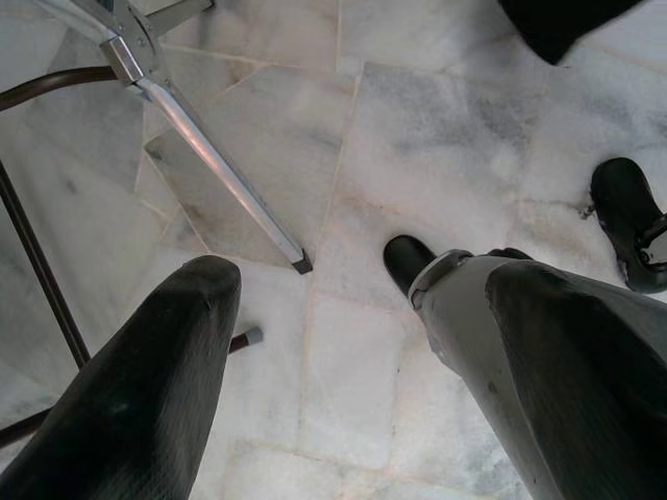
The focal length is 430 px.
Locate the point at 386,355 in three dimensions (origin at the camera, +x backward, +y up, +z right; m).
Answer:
(-0.643, -0.158, 0.074)

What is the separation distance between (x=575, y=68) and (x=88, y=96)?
75.1 cm

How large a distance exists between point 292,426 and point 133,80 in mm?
537

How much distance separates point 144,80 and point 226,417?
528mm

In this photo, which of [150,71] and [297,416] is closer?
[150,71]

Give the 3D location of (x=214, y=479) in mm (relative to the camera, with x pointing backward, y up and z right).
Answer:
(-685, -370, -200)

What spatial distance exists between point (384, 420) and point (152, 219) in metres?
0.484

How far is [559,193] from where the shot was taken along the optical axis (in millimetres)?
607

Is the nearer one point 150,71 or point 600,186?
point 150,71

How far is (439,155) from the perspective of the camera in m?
0.625

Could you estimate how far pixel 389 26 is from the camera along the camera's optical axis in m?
0.628

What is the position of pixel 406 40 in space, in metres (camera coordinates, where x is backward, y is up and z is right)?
(-0.626, 0.314, 0.103)

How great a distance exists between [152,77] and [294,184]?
327 millimetres

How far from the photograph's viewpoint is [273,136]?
2.147 feet

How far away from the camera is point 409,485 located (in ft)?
2.128

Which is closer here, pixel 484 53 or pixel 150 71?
pixel 150 71

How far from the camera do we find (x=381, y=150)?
2.084ft

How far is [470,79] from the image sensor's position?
61.6 centimetres

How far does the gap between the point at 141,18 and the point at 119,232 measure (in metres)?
0.434

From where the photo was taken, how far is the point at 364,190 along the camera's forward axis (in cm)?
63.9

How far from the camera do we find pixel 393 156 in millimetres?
633
